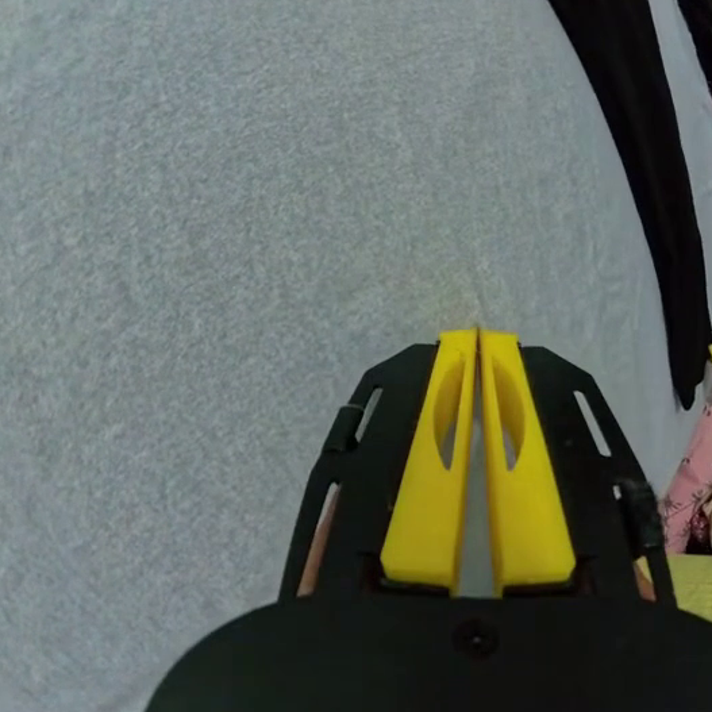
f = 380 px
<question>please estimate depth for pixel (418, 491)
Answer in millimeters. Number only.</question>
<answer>74</answer>
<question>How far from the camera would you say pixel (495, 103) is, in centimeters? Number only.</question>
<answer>18.0</answer>
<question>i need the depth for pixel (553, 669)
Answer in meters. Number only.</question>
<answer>0.037</answer>
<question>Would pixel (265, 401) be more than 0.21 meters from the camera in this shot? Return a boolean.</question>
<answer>false</answer>
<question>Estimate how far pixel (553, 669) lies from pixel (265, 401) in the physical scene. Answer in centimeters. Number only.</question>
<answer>13.6</answer>
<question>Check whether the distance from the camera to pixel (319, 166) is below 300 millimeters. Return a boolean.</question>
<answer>true</answer>
